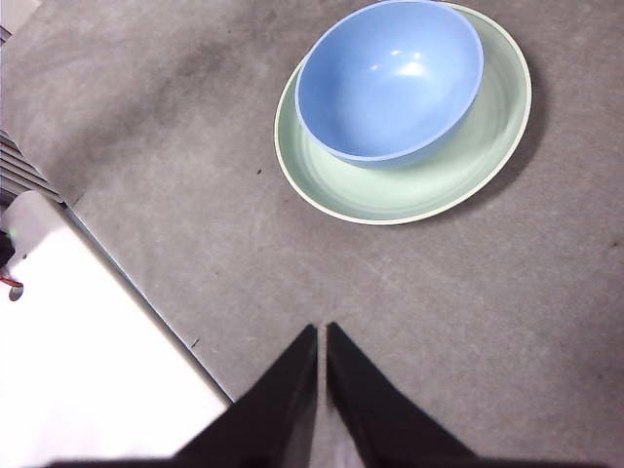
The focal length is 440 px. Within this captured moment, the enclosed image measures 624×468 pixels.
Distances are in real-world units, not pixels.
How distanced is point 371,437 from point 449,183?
0.282 m

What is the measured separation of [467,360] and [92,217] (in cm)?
38.0

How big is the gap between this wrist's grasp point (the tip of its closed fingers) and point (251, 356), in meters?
0.237

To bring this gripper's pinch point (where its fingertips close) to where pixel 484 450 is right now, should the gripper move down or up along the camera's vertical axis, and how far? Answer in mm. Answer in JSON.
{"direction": "down", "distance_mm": 105}

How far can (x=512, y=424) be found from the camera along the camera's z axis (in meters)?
0.271

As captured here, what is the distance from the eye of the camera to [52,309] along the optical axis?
1.395 feet

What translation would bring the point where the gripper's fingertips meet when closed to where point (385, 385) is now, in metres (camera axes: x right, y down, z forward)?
(0.012, 0.001, -0.036)

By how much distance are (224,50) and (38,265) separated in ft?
0.966

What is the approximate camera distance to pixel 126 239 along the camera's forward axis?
0.427m

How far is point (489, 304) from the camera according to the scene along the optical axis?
0.297m

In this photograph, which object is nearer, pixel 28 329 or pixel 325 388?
pixel 325 388

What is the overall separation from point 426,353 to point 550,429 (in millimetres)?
83

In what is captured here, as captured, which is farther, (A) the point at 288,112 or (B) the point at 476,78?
(A) the point at 288,112

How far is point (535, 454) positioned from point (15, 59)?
74.1 cm

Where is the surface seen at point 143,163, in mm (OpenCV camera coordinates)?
(-180, -71, 453)

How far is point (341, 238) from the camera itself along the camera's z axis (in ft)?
1.156

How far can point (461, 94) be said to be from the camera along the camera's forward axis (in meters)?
0.321

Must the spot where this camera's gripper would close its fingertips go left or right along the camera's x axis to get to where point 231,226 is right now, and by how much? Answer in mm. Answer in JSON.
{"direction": "left", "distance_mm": 80}

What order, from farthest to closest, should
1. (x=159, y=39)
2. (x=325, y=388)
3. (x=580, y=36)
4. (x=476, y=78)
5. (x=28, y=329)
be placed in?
(x=159, y=39) > (x=28, y=329) > (x=580, y=36) > (x=325, y=388) > (x=476, y=78)

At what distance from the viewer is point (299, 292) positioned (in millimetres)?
348

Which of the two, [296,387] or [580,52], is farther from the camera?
[580,52]

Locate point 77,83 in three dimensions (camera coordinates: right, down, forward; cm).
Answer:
(-29.3, -18.1, 53.4)

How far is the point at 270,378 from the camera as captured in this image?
0.090m

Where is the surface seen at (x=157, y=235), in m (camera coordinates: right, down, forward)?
(-0.153, 0.003, 0.415)

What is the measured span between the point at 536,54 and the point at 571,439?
279mm

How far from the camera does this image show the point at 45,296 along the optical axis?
1.421 ft

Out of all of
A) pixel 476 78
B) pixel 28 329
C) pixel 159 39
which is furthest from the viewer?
pixel 159 39
